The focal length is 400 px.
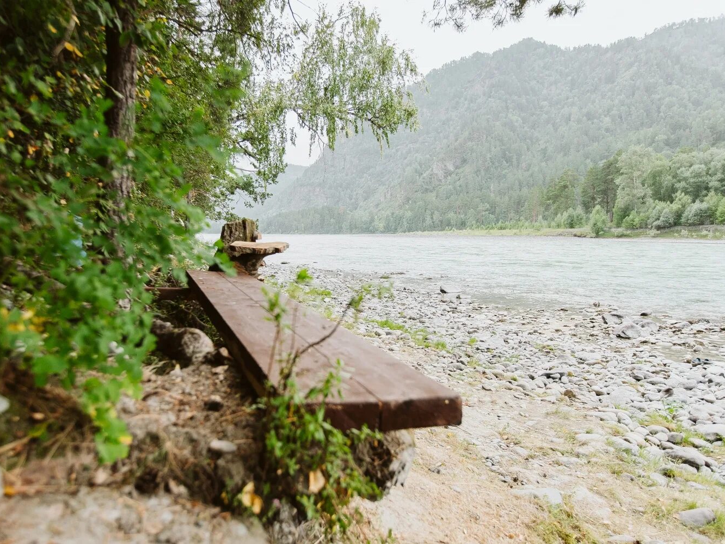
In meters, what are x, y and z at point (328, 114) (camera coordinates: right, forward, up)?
(-0.79, 9.21, 3.62)

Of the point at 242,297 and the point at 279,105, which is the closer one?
the point at 242,297

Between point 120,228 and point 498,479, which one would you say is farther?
point 498,479

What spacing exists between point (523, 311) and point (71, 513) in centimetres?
1155

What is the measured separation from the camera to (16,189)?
1.60 metres

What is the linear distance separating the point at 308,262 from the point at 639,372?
23.0 m

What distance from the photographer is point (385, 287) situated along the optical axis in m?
1.70

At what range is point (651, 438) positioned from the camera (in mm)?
4357

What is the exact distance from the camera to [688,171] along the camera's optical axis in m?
60.8

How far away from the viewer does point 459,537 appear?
2452 mm

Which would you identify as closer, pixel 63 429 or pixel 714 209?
pixel 63 429

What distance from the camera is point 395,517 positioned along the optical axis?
2464 millimetres

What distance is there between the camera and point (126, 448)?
1143 mm

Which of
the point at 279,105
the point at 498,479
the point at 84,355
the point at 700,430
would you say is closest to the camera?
the point at 84,355

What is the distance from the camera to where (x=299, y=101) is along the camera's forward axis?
9.48 metres

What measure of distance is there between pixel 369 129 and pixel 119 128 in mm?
8208

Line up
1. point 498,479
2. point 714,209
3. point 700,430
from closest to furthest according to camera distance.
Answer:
point 498,479
point 700,430
point 714,209

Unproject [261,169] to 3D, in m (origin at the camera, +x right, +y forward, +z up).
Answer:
(-2.72, 10.75, 2.75)

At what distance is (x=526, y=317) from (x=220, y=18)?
937cm

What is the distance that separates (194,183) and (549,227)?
70.1m

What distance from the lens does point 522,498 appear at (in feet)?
10.2

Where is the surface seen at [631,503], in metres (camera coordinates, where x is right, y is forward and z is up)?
(2.14, 3.19, -1.84)

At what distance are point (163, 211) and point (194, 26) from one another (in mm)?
3994
